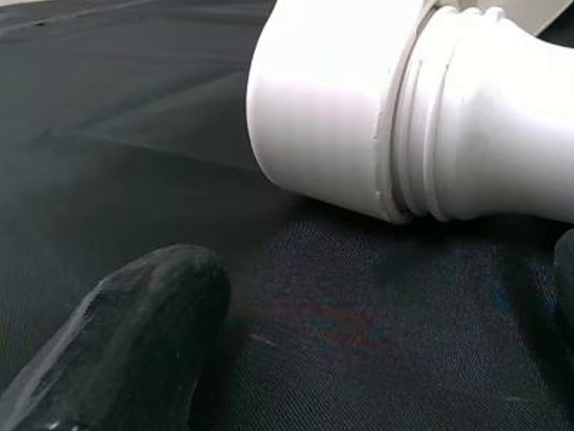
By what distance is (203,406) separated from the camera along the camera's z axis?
98 millimetres

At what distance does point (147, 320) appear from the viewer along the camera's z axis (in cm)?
7.4

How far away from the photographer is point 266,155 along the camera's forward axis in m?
0.126

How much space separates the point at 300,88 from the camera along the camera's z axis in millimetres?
112

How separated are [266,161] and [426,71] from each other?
4.2 cm

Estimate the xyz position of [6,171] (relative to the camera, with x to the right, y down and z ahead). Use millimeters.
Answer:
(-82, -13, 177)

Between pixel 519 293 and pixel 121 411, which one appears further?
pixel 519 293

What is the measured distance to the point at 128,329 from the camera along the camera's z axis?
7.2 centimetres

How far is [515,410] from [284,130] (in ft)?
0.222

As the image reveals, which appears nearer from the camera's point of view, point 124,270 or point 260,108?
point 124,270

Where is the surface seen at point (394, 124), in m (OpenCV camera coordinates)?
(0.020, -0.017, 0.107)

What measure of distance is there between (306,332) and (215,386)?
0.73 inches

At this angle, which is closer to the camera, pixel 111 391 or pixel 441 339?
pixel 111 391

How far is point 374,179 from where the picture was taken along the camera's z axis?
11.5 centimetres

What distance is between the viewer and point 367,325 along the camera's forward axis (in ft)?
0.349

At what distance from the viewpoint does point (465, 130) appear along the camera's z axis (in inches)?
4.07

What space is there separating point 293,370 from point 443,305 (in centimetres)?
3.1

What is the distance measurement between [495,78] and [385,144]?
0.023 m

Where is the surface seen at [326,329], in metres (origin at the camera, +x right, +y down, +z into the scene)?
(0.007, 0.021, 0.107)

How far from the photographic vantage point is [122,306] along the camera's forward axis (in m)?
0.074

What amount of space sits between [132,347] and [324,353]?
0.041m
